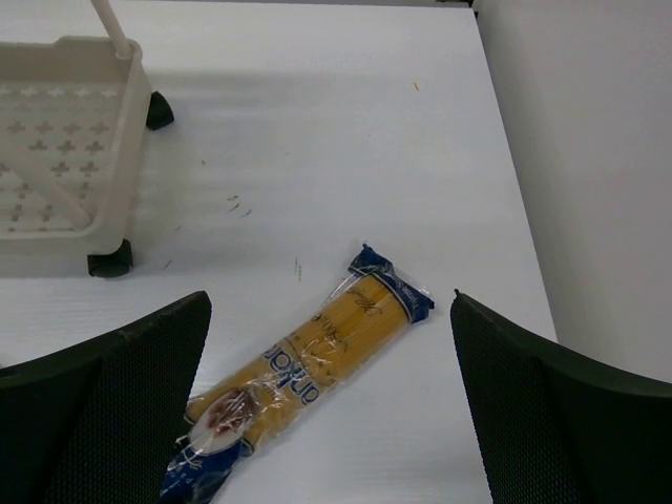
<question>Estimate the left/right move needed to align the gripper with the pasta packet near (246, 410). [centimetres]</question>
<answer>6.5 to the left</answer>
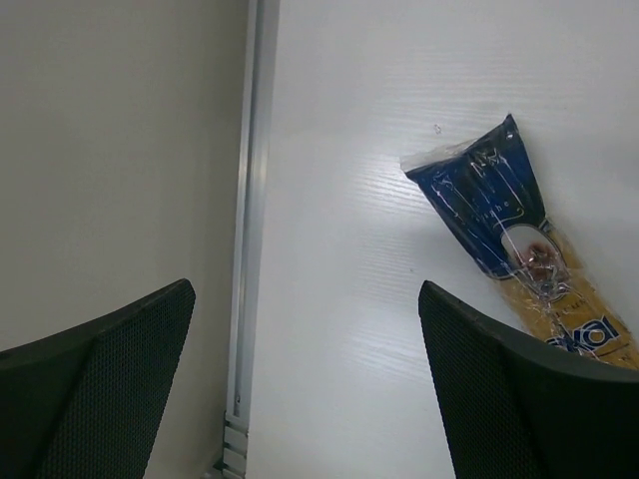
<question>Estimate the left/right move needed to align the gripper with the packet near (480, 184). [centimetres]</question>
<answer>11.2 to the right</answer>
